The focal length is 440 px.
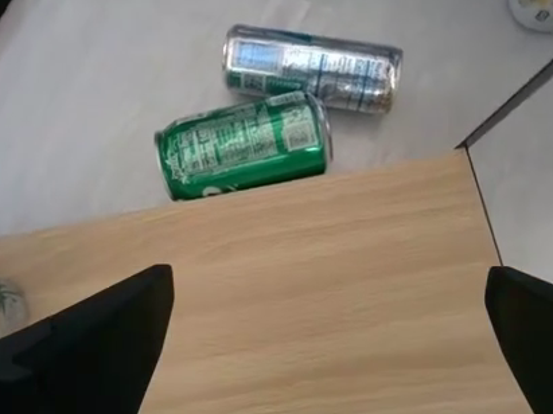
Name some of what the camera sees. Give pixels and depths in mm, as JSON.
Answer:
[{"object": "tipped silver can", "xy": [310, 67], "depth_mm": 332}, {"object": "tipped green can", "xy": [241, 145], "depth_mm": 303}]

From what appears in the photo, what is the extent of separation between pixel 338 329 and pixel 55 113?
30.0 cm

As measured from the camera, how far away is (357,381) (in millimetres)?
280

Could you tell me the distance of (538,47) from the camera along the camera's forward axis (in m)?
0.382

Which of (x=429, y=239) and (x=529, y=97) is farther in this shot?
(x=429, y=239)

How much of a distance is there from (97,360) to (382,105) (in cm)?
30.9

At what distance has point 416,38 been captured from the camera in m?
0.387

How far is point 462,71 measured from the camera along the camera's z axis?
1.242 feet

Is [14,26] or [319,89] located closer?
[319,89]

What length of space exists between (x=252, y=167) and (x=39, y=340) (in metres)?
0.244

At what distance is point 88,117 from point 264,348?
24.9 centimetres

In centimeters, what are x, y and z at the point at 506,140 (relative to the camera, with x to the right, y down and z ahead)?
(19.1, -5.5, 36.2)

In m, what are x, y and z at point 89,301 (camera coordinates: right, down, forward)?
(-0.036, 0.018, 0.082)

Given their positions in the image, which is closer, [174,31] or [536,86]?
[536,86]

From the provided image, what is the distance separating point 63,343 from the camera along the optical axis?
0.216 feet

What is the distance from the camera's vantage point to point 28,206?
36.0cm

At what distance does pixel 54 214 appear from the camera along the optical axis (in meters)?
0.359

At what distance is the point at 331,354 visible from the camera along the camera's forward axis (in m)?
0.285
